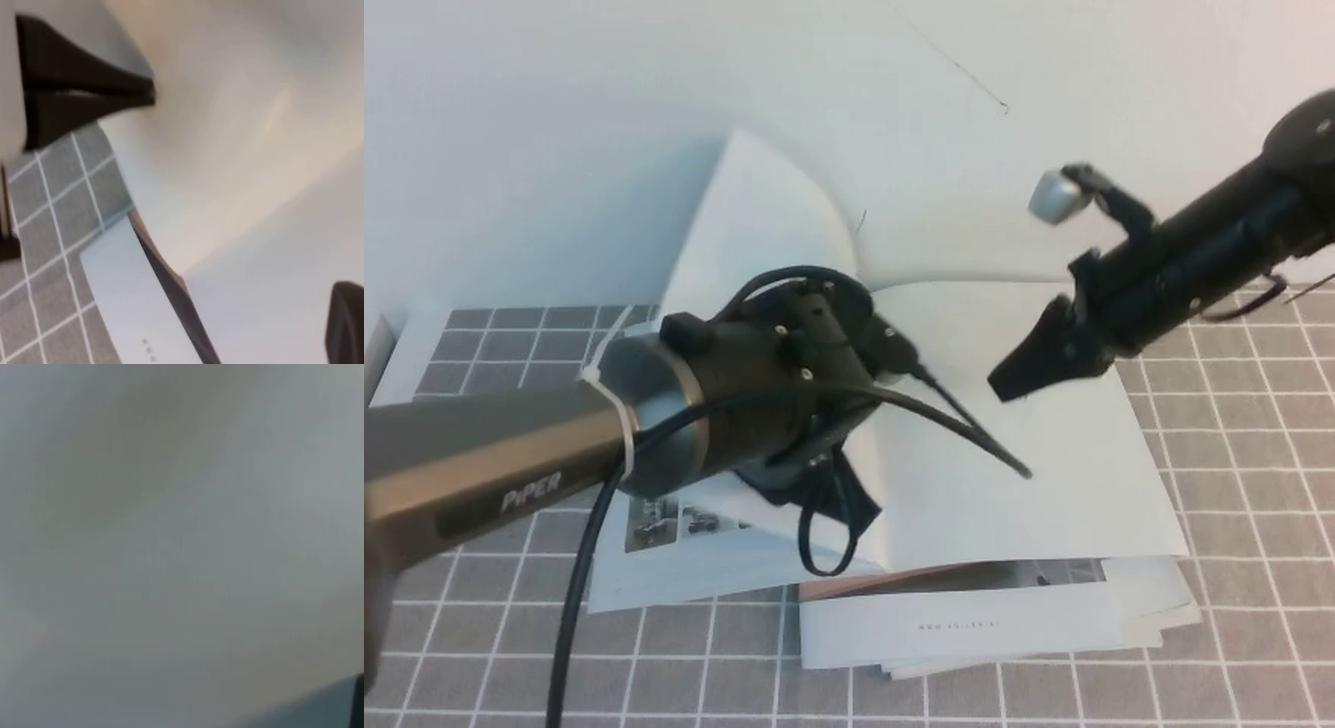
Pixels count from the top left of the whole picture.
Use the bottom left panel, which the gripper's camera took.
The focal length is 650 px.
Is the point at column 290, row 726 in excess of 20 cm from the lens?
no
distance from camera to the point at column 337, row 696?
11.8 cm
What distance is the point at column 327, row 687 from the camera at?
11.8 cm
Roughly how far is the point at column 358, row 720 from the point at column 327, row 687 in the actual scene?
1.0 cm
